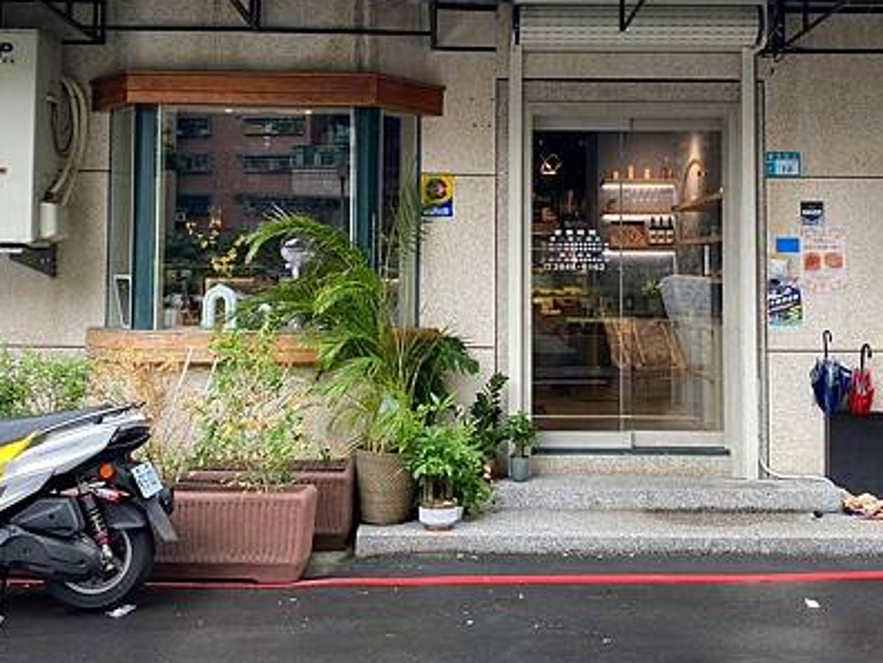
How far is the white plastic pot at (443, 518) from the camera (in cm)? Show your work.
Edges: (418, 517), (462, 515)
Physical span ≈ 28.1 cm
Apparent span = √((462 - 418)² + (517 - 515)²) = 44 px
Focal length ≈ 1100 px
Distance = focal length × physical span / apparent span = 1100 × 28.1 / 44 = 702.5 cm
